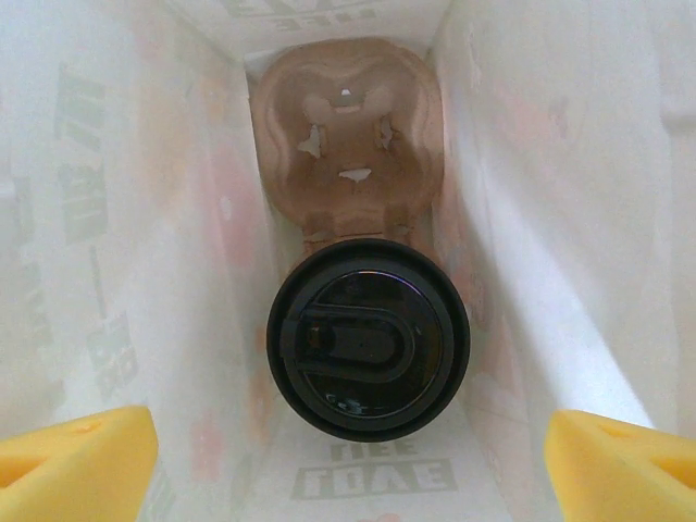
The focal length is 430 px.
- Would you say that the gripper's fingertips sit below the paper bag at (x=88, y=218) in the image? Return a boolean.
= True
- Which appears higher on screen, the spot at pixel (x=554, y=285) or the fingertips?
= The spot at pixel (x=554, y=285)
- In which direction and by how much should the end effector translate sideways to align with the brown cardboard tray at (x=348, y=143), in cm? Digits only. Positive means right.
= -0.2
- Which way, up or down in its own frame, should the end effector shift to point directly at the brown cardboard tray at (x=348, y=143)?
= up
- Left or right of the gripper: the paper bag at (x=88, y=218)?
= left
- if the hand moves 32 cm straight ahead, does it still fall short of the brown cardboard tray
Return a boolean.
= False
